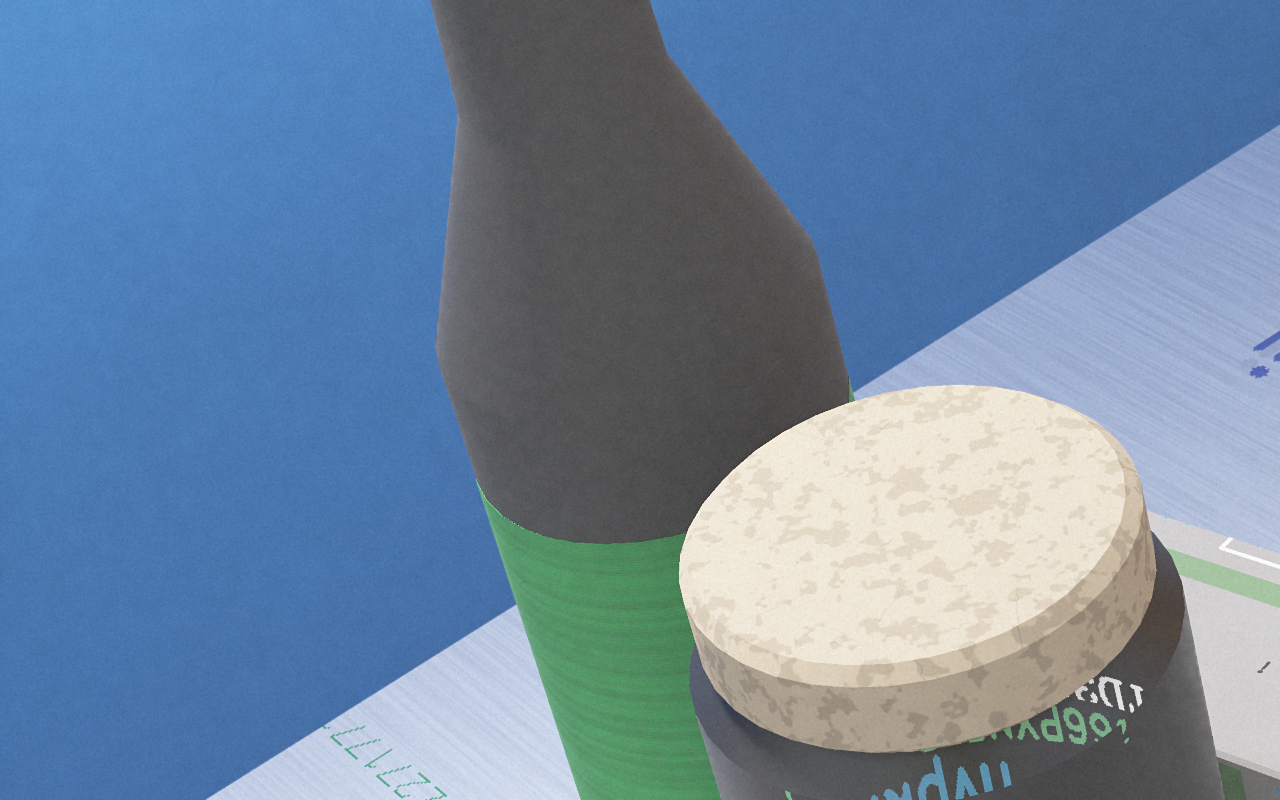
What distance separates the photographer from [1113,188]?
40.17 inches

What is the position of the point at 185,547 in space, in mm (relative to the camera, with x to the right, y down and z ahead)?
(-105, 34, 891)

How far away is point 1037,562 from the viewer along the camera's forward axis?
19.61 inches

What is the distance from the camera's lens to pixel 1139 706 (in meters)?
0.502

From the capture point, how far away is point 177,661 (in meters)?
0.902

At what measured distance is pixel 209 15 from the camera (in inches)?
33.14

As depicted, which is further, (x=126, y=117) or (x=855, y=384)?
(x=855, y=384)

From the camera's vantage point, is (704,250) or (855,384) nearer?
(704,250)

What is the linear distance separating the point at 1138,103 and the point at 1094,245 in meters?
0.203

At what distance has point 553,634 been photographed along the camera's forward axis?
601mm

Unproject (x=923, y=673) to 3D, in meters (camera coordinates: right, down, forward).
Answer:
(0.036, 0.034, 0.488)

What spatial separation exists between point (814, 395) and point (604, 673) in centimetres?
5.6

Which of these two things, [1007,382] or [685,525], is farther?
[1007,382]

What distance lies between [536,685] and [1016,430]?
0.238m

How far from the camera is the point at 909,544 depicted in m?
0.507

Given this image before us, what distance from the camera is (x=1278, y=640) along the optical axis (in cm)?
64.9

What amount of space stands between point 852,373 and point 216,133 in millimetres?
208
